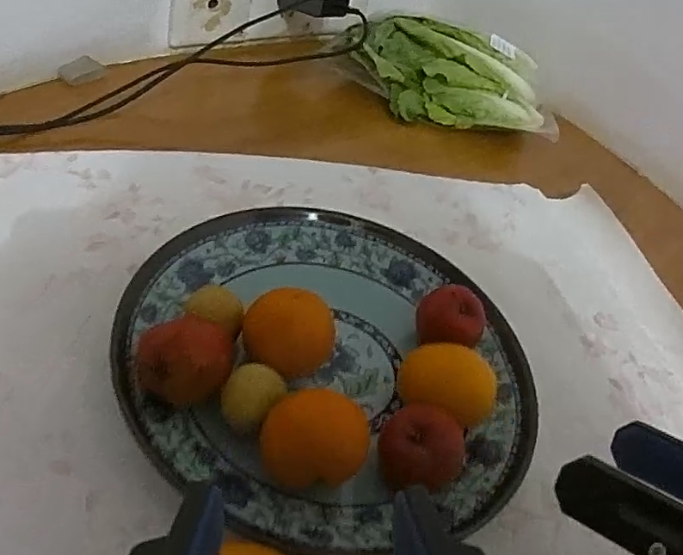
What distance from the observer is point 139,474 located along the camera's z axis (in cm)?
16.1

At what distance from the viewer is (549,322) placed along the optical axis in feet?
0.932

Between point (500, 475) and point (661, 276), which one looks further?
point (661, 276)

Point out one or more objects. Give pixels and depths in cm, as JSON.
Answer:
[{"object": "plate", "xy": [515, 378], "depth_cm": 22.2}]

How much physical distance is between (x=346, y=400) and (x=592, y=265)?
0.256 m

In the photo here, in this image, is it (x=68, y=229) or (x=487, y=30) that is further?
(x=487, y=30)

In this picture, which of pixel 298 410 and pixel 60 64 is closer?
pixel 298 410

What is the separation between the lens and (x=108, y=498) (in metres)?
0.152

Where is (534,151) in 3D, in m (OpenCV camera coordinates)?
(0.194, -0.132, 0.498)

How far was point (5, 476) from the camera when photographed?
0.144m

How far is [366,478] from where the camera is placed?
0.178 metres

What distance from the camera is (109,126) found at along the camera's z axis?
13.25 inches

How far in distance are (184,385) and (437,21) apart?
0.471 meters

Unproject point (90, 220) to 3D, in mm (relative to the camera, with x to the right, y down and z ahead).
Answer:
(-129, -33, 253)

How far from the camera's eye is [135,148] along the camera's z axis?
0.322 meters

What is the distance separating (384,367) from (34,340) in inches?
5.85

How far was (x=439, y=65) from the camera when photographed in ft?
1.498

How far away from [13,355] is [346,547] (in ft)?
0.487
